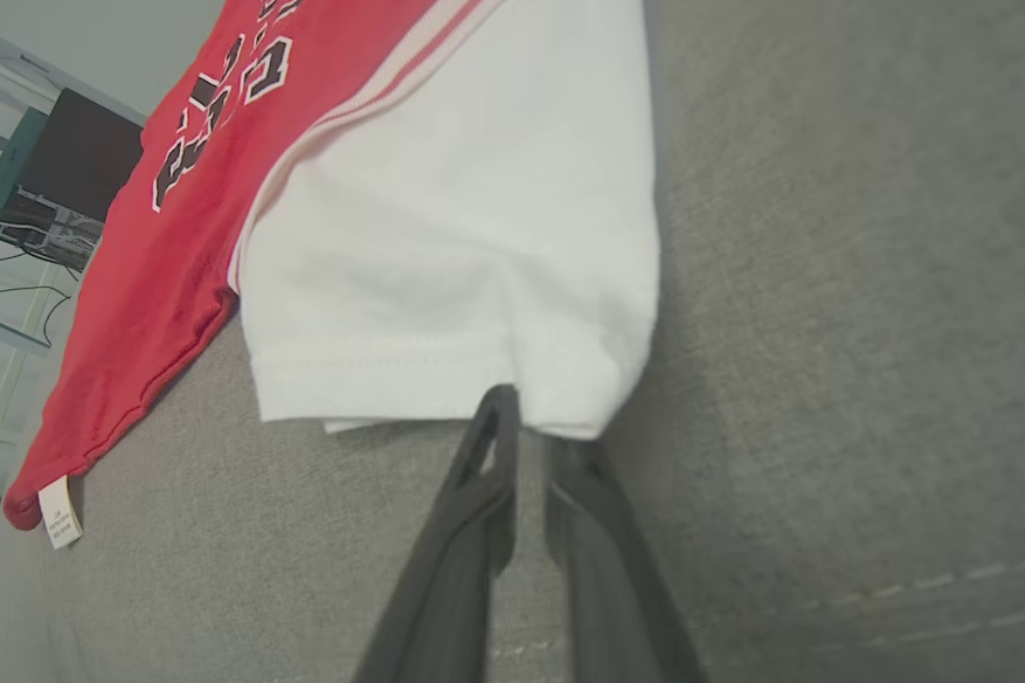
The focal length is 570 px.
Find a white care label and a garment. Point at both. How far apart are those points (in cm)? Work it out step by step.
White care label: at (59, 515), depth ≈ 29.7 cm
Garment: at (448, 267), depth ≈ 11.9 cm
Gap in the image plane ≈ 26.1 cm
Depth gap = 29.7 − 11.9 = 17.8 cm
Total distance = √(gap in the image plane² + depth gap²) = √(26.1² + 17.8²) = 31.6 cm
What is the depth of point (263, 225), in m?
0.15
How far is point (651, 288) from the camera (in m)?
0.10
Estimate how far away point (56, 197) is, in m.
1.05
